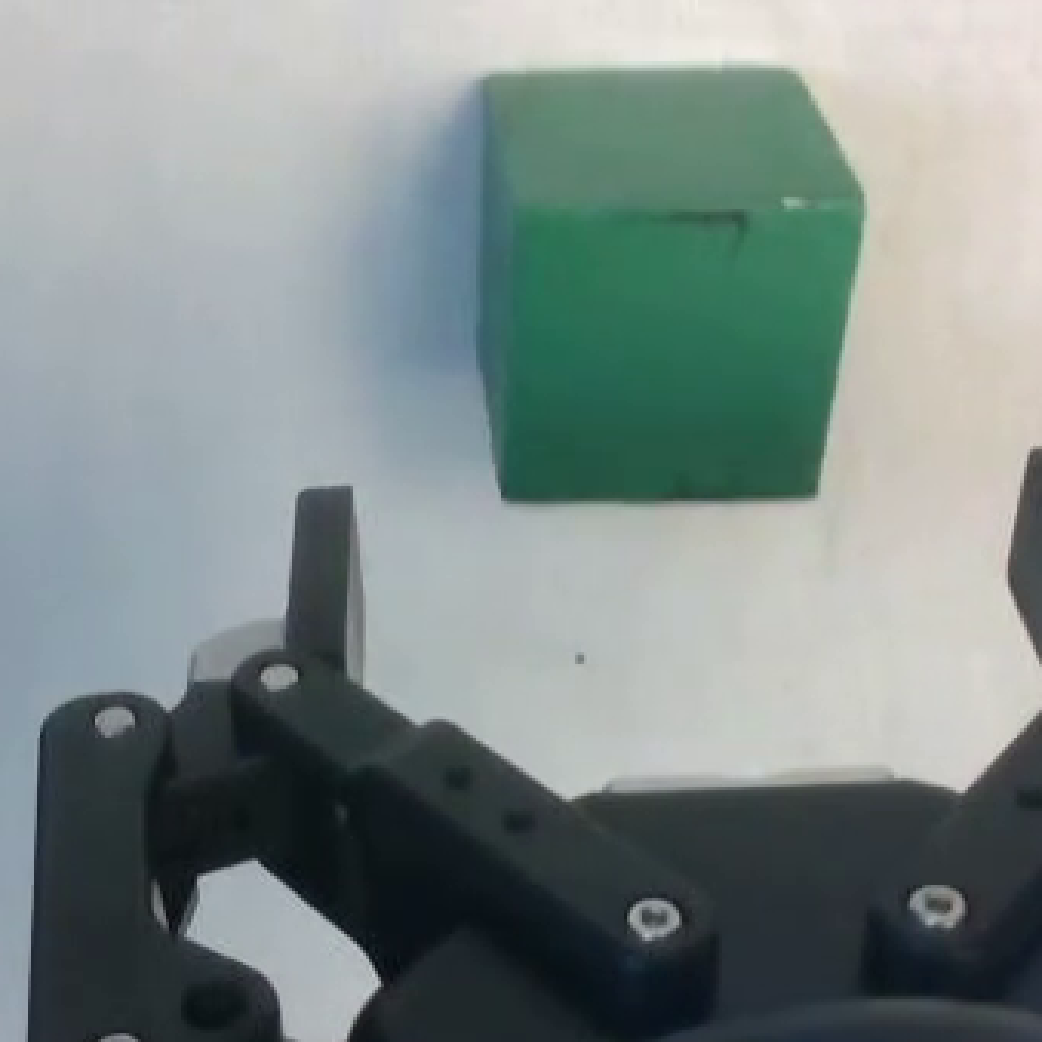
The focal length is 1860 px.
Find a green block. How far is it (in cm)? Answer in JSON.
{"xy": [656, 284], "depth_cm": 26.3}
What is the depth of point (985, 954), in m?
0.129
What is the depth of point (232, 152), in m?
0.302
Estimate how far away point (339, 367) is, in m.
0.327
